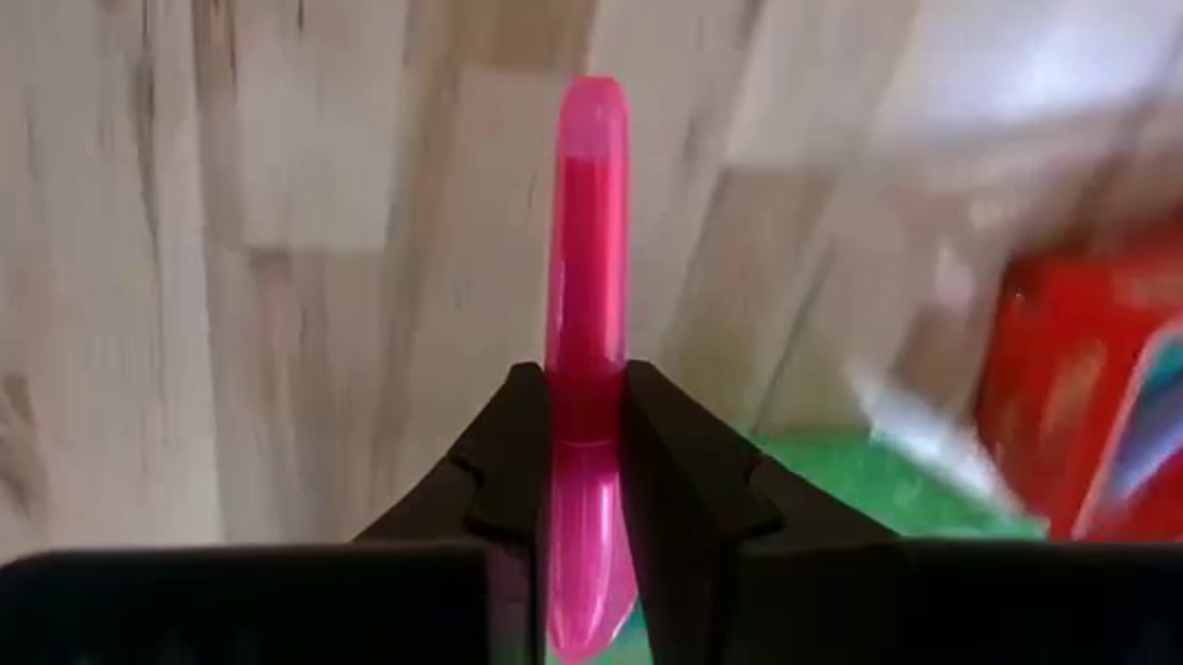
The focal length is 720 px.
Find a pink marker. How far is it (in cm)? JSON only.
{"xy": [591, 595], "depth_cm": 10.0}
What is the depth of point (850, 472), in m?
0.24
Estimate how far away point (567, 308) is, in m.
0.10
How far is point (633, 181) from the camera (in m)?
0.19
